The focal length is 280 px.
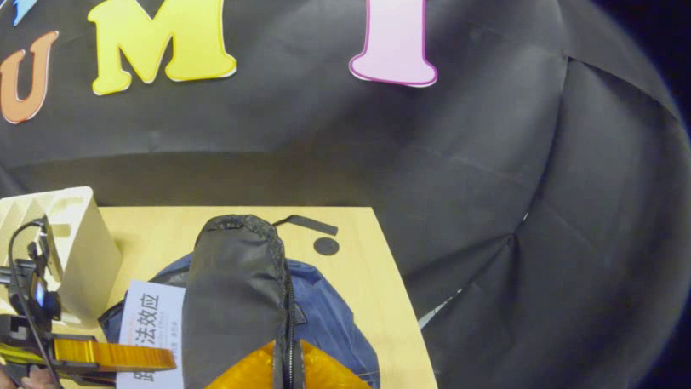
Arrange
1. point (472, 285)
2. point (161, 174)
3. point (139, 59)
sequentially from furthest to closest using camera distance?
point (472, 285) → point (161, 174) → point (139, 59)

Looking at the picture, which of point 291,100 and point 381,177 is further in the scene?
point 381,177

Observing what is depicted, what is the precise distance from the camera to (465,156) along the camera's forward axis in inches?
23.65

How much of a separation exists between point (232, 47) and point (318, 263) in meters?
0.525

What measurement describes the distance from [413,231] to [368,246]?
0.165 meters

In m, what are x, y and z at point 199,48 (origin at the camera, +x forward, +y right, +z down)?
(0.432, -0.255, -0.345)

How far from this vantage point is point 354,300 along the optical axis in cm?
48.0

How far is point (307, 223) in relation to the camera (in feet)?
2.181

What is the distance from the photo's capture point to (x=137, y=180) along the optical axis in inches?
22.16

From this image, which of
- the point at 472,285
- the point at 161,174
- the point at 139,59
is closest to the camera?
the point at 139,59

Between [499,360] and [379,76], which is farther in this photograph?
[499,360]

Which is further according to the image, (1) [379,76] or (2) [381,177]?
(2) [381,177]

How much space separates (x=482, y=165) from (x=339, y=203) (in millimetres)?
377

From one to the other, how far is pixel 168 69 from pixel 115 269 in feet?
1.629

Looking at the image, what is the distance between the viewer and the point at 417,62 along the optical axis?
18.92 inches

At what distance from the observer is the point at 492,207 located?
666mm

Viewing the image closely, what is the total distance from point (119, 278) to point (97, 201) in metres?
0.342

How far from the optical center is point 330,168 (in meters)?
0.637

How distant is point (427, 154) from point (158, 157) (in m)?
0.599

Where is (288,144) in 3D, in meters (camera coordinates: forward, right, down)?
(0.577, -0.115, -0.123)

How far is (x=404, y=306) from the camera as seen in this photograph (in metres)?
0.480

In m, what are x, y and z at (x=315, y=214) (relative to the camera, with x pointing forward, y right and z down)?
(0.701, -0.075, 0.054)

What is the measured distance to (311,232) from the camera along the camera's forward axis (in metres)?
0.639
